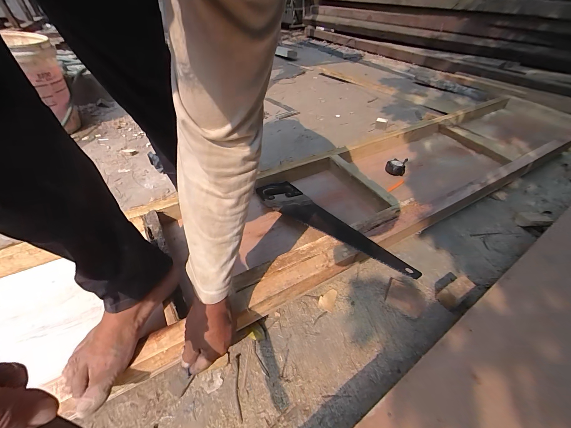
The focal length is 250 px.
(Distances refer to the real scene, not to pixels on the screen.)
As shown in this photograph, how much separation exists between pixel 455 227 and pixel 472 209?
14.4 centimetres

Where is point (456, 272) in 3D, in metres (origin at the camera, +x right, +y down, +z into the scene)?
(0.446, 0.153, 0.644)

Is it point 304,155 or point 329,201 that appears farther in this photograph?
point 304,155

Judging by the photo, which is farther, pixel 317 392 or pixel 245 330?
pixel 245 330

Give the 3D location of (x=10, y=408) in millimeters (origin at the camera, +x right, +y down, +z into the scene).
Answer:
(-176, 124, 158)

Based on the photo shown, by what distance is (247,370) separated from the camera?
0.470 m

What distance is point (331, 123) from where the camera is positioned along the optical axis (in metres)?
1.374

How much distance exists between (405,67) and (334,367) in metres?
2.425

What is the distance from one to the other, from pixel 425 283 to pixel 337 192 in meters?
0.369

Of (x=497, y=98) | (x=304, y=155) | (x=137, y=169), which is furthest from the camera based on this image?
(x=497, y=98)

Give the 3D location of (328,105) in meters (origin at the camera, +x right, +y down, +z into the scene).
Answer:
(0.257, -0.642, 1.464)

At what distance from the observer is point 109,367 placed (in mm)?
355

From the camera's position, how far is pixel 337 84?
177.2cm

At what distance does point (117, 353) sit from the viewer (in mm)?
367

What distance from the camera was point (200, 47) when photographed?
7.42 inches

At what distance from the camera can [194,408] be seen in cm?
42.8

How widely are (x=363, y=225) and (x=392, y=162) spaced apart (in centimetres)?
35.6

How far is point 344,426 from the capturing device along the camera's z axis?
40.6cm

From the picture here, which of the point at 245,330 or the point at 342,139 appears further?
the point at 342,139

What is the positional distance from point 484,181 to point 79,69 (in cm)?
192.3

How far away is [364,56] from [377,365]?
2.558 meters

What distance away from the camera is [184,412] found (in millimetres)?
424

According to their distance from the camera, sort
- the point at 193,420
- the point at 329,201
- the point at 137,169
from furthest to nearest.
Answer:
the point at 137,169
the point at 329,201
the point at 193,420
